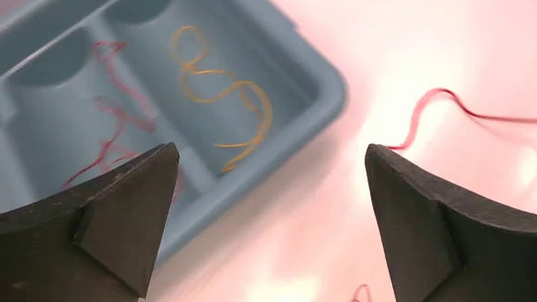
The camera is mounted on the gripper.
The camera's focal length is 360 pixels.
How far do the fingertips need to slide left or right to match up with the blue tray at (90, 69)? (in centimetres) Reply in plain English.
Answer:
Lining my fingers up with the blue tray at (90, 69) takes a sideways move of 21.7 cm left.
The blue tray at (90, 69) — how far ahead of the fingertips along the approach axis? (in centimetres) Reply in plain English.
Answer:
Counting only the direction the gripper points, the blue tray at (90, 69) is ahead of the jaw tips by 21.5 cm.
